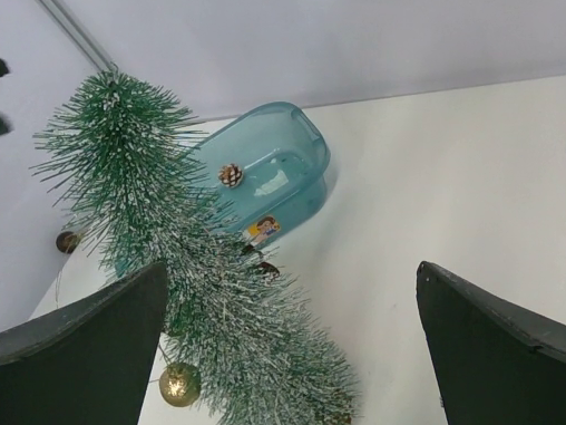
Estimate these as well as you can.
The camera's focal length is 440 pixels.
How far into the scene is the spot at [149, 83], counting from the camera? 989 mm.
What's the depth to the spot at [539, 358]? 73 mm.
The spot at [544, 276] is how far from the camera? 451 mm.
